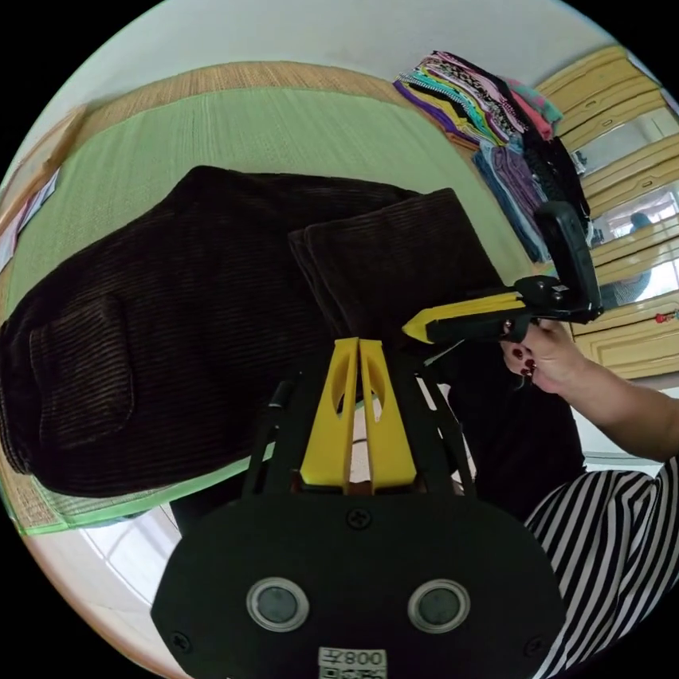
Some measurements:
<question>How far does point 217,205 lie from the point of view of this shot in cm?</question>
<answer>22.9 centimetres.</answer>
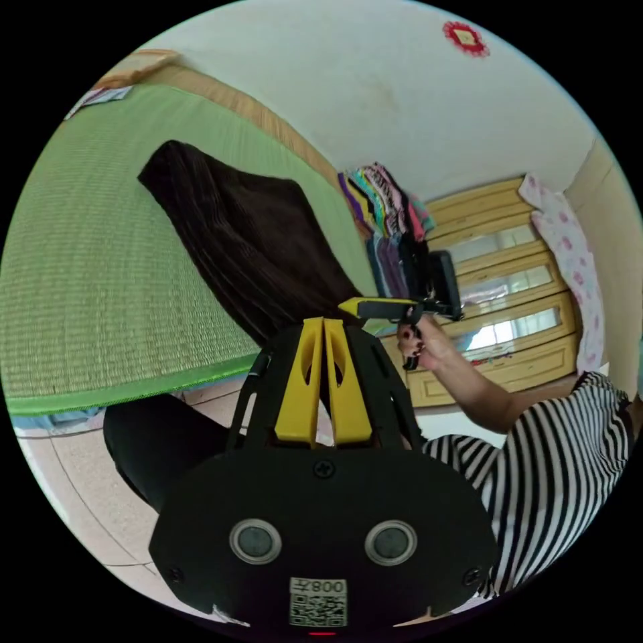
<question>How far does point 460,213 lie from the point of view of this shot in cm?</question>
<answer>125.4 centimetres.</answer>
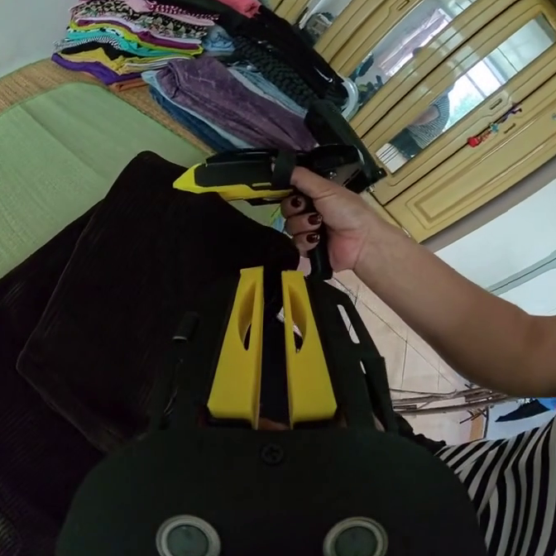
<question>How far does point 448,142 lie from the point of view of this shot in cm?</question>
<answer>93.1 centimetres.</answer>
